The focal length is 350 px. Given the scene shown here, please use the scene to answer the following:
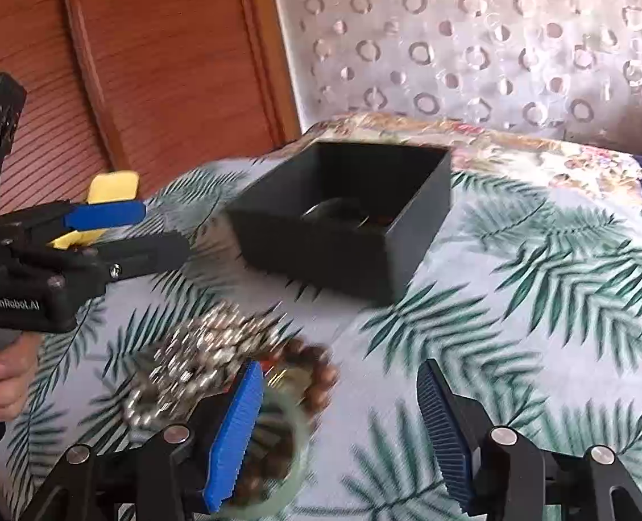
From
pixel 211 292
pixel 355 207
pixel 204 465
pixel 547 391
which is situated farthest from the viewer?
pixel 355 207

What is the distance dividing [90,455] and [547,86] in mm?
2143

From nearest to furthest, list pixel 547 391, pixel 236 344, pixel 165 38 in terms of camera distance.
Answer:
pixel 547 391, pixel 236 344, pixel 165 38

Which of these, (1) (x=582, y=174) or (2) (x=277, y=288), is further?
(1) (x=582, y=174)

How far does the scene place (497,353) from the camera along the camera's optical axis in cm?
16.7

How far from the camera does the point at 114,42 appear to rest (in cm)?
70.6

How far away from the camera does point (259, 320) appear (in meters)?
0.22

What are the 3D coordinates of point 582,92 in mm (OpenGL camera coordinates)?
(1392, 948, -1340)

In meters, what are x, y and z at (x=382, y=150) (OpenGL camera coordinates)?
(0.051, 0.093, -0.281)

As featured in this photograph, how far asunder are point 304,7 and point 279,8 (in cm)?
18.9

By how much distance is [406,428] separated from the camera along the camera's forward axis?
5.80 inches

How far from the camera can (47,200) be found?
695 mm

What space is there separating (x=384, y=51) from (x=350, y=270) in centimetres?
207.5

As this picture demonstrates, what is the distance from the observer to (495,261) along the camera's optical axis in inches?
8.82

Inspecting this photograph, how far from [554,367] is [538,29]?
1.99 metres

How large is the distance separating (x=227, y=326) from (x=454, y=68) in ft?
6.65

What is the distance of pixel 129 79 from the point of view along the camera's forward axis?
79.3 centimetres

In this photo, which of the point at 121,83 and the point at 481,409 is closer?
the point at 481,409

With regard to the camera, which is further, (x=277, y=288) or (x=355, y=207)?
(x=355, y=207)

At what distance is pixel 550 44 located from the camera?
4.241 ft

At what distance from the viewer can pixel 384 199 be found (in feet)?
0.97

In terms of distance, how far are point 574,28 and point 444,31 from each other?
74.0 cm

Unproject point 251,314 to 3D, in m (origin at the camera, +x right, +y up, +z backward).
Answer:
(-0.047, -0.036, -0.231)
